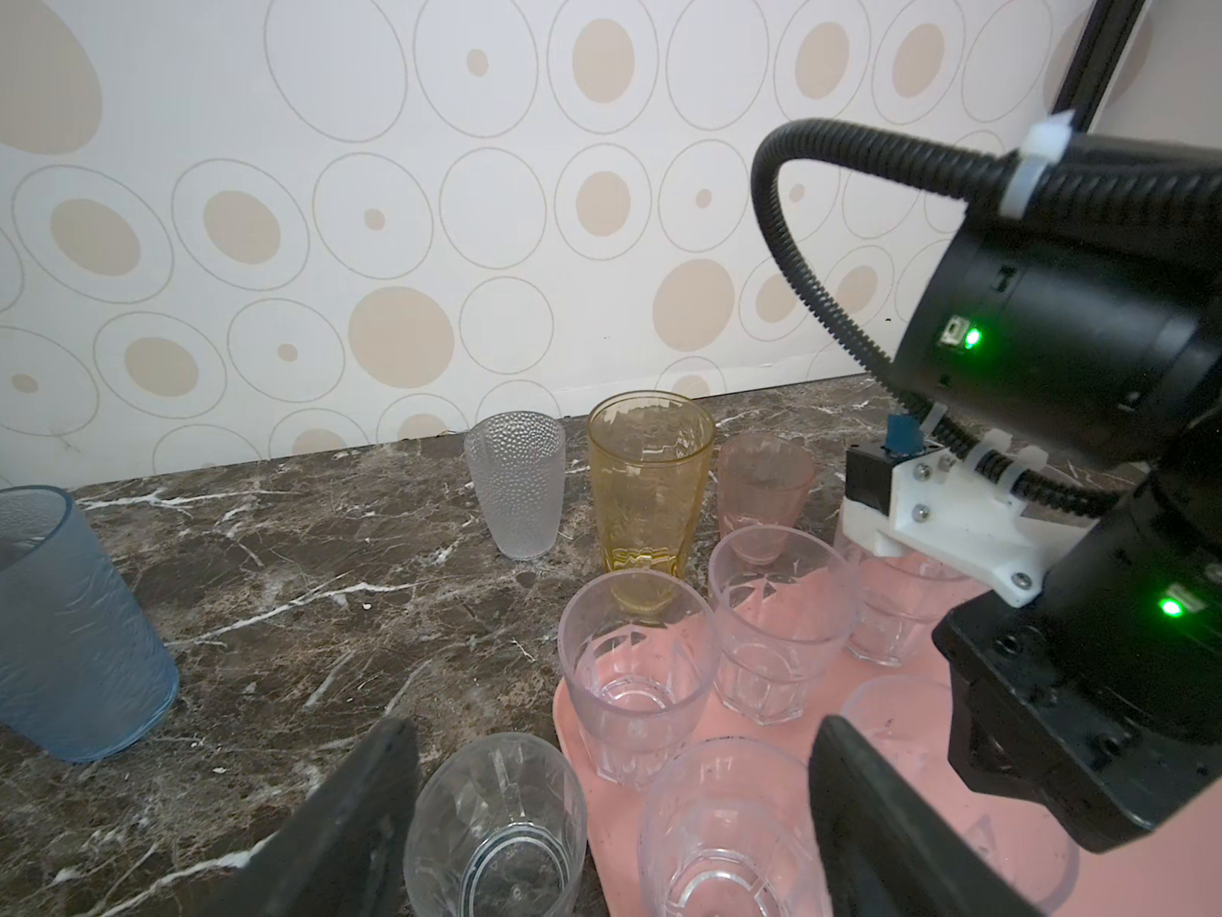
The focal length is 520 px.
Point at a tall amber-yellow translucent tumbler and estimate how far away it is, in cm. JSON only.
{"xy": [643, 475], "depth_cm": 30.8}
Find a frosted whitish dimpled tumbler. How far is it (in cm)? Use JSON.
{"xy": [516, 444], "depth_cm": 42.4}
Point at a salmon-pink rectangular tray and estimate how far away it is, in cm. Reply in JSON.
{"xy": [1219, 851], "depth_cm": 26.6}
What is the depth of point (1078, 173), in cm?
11.3
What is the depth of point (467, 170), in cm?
48.7
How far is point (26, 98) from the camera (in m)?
0.385
